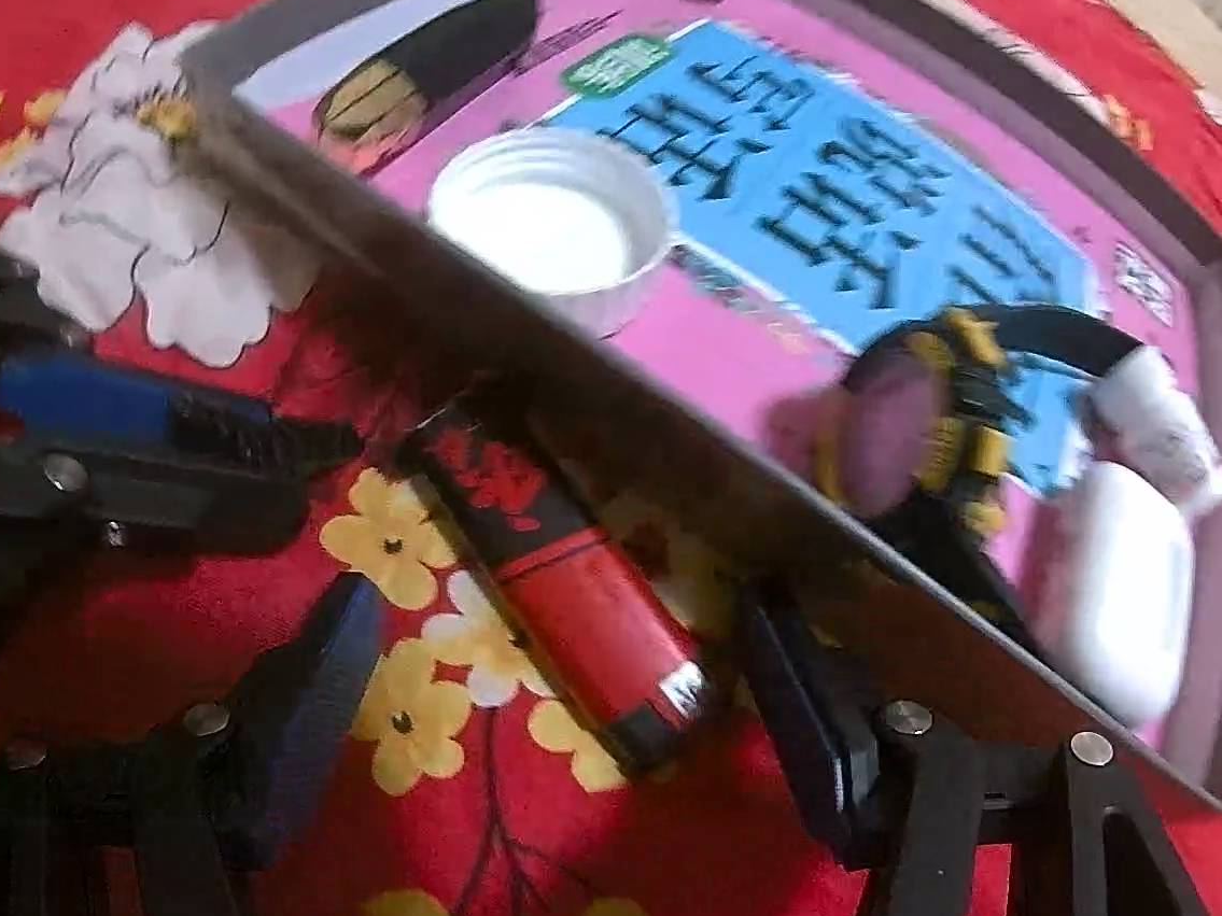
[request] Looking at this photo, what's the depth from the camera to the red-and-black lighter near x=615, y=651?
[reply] Maybe 10.8 cm.
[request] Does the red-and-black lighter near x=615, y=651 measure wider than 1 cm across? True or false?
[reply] True.
